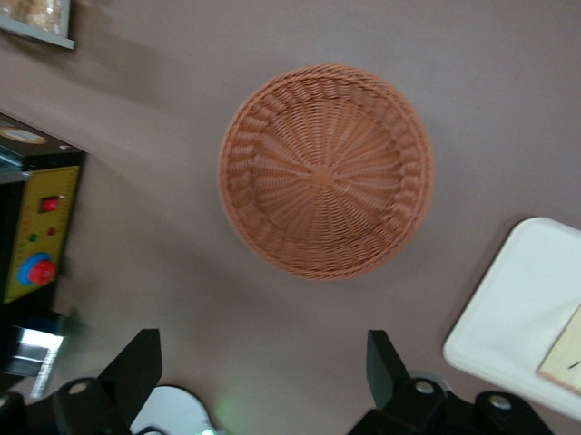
<question>When you look at this photo, can you tell me which of the two, the empty basket located at (327, 169) or the surface at (154, 270), is positioned farther away from the camera that took it?</question>
<answer>the surface at (154, 270)</answer>
<question>Report the point-to-point distance between the surface at (383, 378) and the yellow-panelled box located at (37, 236).</question>
<answer>24.4 inches</answer>
<question>How far from the camera would you say the yellow-panelled box located at (37, 236) is?</question>
<answer>22.0 inches</answer>
<question>Could you estimate how far the surface at (290, 16) is from the camera?</question>
<answer>19.2 inches</answer>
<question>how far away is the surface at (205, 153) from the camera in this shot</question>
<answer>21.9 inches</answer>
